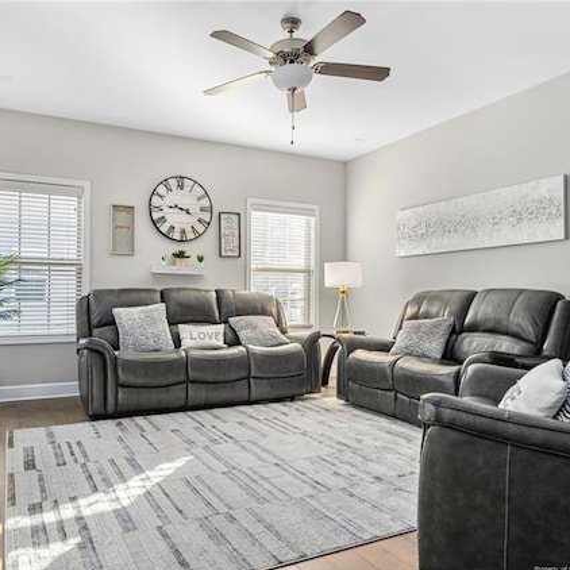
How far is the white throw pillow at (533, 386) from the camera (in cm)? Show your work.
Opposite edges: (501, 398), (565, 398)
Actual size ≈ 23.6 cm
Size in the image = 565 − 501 = 64 px
Focal length ≈ 490 px
Distance = focal length × actual size / size in the image = 490 × 23.6 / 64 = 180.7 cm
